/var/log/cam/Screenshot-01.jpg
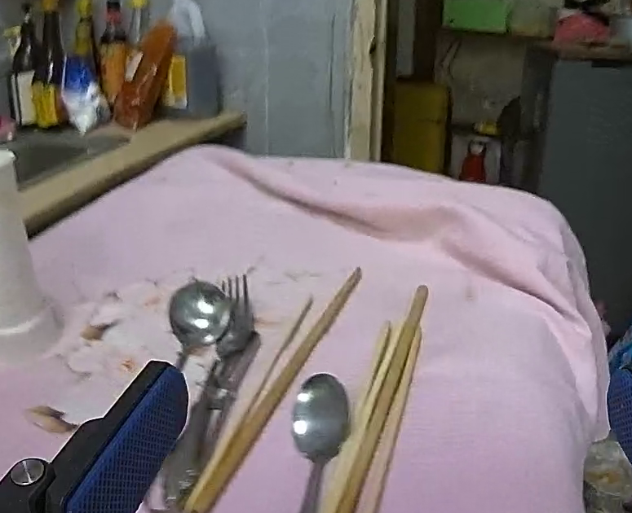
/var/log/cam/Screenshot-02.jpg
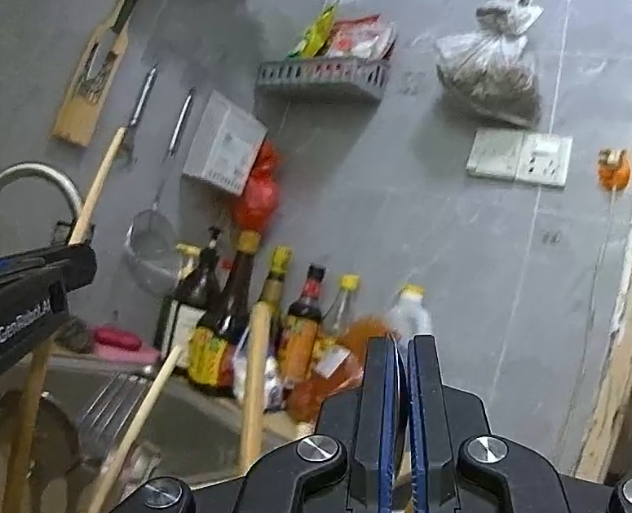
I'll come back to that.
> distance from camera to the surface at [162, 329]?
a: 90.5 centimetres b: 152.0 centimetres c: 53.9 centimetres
a: 90.5 centimetres
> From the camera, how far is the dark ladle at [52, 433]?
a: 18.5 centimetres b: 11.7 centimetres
a: 18.5 centimetres
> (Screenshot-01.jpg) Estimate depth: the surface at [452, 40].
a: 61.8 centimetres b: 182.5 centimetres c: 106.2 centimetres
b: 182.5 centimetres
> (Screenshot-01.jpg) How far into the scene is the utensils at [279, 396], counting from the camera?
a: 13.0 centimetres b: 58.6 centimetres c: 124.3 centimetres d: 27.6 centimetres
d: 27.6 centimetres
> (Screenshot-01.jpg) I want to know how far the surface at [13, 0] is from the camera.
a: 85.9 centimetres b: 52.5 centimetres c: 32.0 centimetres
a: 85.9 centimetres
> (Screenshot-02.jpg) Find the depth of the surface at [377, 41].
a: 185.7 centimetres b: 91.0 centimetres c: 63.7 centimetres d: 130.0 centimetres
b: 91.0 centimetres
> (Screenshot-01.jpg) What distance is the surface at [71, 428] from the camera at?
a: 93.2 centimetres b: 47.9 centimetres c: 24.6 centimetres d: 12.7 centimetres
c: 24.6 centimetres
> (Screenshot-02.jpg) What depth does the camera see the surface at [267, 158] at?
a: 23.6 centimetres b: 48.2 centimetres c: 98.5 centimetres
c: 98.5 centimetres
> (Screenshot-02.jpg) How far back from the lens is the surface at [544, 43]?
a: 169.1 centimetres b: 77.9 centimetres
b: 77.9 centimetres
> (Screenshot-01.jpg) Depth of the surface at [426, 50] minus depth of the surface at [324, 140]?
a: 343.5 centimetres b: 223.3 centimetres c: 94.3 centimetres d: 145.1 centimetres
c: 94.3 centimetres
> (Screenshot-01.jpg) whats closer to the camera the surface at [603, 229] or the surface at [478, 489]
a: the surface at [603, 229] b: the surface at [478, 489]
b: the surface at [478, 489]
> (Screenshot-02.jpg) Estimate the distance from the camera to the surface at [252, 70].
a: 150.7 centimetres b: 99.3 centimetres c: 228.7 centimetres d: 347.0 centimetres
b: 99.3 centimetres
